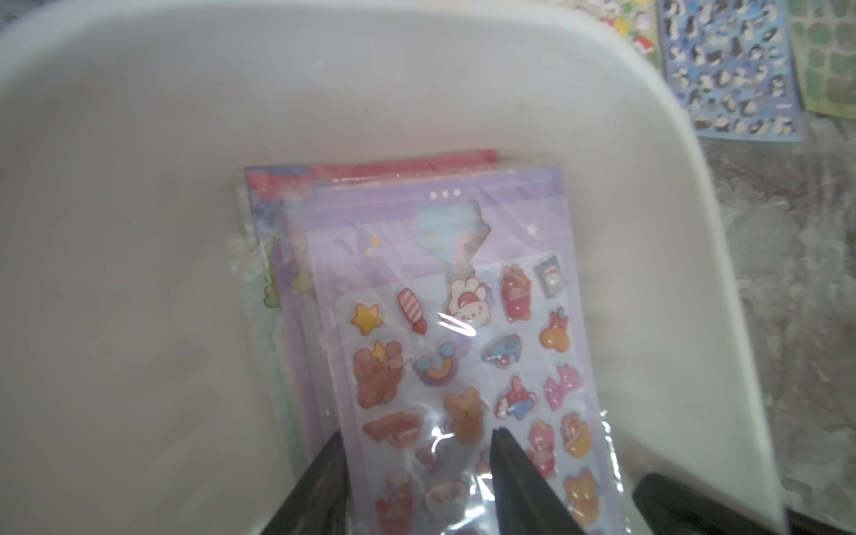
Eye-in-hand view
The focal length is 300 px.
Going 10 centimetres along the direction the fingers point: short of the blue penguin sheet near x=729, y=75 still?
Yep

Do we move right or left to line up with the blue penguin sheet?
Right, judging by the image.

Does pointing the jaws straight at the blue penguin sheet require an upward or a downward shift in the gripper camera image?
Up, toward the blue penguin sheet.

